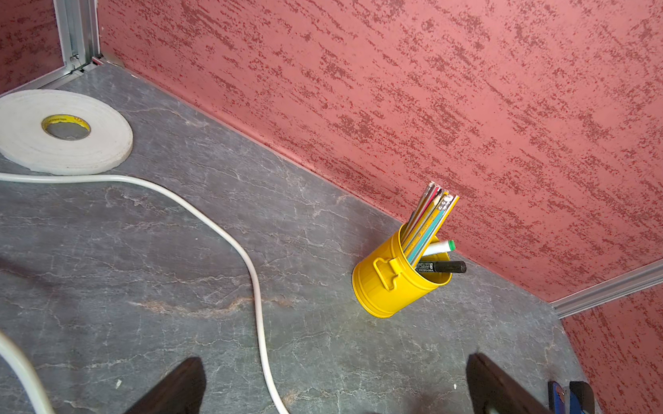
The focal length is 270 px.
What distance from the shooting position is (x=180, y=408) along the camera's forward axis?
80mm

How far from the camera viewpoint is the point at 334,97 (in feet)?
1.470

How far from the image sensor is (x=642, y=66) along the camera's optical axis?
1.192 feet

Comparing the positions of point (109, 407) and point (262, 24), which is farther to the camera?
point (262, 24)

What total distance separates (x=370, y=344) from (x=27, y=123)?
0.475 meters

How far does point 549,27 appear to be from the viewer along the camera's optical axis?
35.0cm

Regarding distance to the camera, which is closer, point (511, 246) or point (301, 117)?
point (301, 117)

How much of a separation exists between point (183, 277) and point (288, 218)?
16.9 centimetres

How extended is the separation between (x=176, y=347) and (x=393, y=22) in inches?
17.61

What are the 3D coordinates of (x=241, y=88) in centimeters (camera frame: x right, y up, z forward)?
(-15.2, 18.7, 46.2)

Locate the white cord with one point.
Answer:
(254, 278)

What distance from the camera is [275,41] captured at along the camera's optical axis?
40.6cm

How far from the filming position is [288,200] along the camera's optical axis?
1.471 ft

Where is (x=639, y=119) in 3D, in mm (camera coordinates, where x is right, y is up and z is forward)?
(473, 125, 408)

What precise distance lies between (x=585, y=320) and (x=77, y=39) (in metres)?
1.219

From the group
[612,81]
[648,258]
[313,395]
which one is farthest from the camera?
[648,258]

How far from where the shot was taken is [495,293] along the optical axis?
0.610 m

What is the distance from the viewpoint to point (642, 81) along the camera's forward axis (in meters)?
0.374
